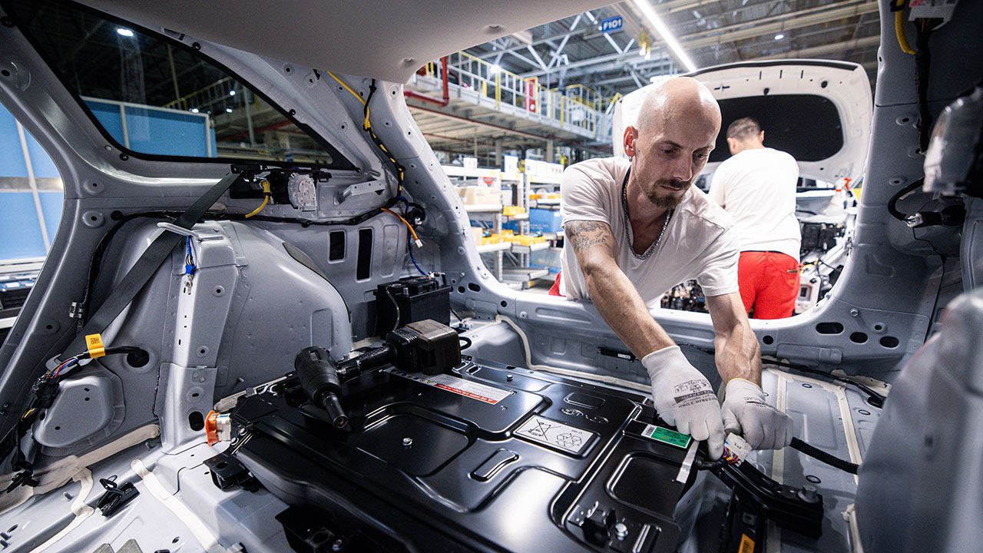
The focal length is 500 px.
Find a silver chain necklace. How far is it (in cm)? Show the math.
Pixel: (628, 223)
Opposite edges: (624, 174), (651, 256)
Span in pixels = √((651 − 624)² + (256 − 174)²) = 86 px
Actual span ≈ 22.1 cm
Distance = focal length × actual span ÷ span in pixels = 500 × 22.1 ÷ 86 = 128.5 cm
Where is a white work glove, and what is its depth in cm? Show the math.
Pixel: (685, 398)
Opposite edges: (653, 352), (723, 454)
Span in pixels = √((723 − 653)² + (454 − 352)²) = 124 px
Actual span ≈ 20.8 cm
Distance = focal length × actual span ÷ span in pixels = 500 × 20.8 ÷ 124 = 83.9 cm
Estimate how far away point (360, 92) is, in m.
1.498
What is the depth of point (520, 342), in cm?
159.9
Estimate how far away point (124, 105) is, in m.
1.163
